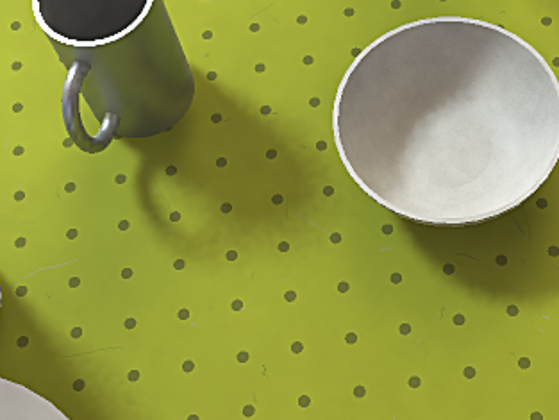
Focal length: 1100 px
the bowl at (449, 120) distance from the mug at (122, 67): 210mm
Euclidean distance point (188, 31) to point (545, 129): 258mm
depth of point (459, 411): 635mm
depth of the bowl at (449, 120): 706mm
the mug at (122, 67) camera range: 657mm
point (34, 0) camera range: 649mm
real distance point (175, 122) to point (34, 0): 129mm
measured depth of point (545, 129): 670mm
